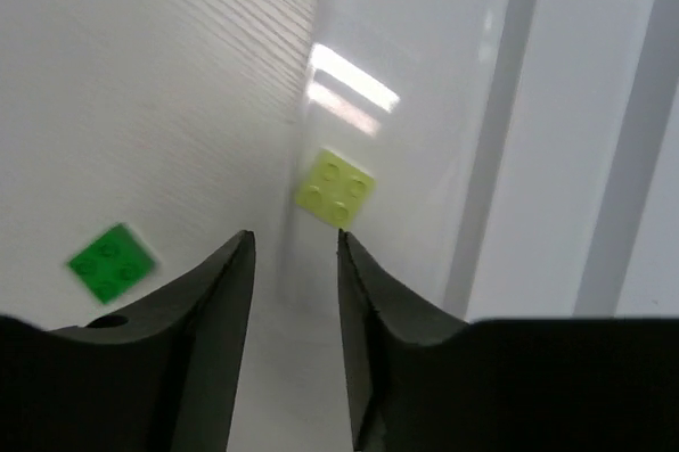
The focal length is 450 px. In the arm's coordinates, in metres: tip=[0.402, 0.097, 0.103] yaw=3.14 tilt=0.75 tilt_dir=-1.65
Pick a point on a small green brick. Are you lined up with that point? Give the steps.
Small green brick: pixel (113, 262)
Going straight down, the gripper lands at: (290, 198)
Gap right in the image ≈ -0.097 m
Gap up in the image ≈ -0.035 m
Image right, in the arm's axes = (cos(yaw), sin(yaw)) = (cos(3.14), sin(3.14)) = (-1.000, 0.002)
Image up, in the arm's axes = (-sin(yaw), cos(yaw)) = (-0.002, -1.000)
Move = gap right × image right + gap up × image up = -0.097 × (-1.000, 0.002) + (-0.035) × (-0.002, -1.000) = (0.097, 0.035) m
Goal = tip + move = (0.402, 0.097) + (0.097, 0.035) = (0.499, 0.132) m
Length of the move = √(0.097² + 0.035²) = 0.103 m
Lined up (within 0.02 m)? 0.103 ≥ 0.02, so no
